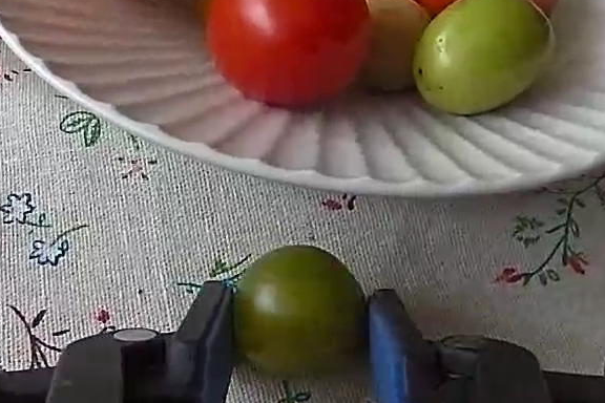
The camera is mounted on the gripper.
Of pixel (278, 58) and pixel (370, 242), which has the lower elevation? pixel (370, 242)
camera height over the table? 0.148 meters
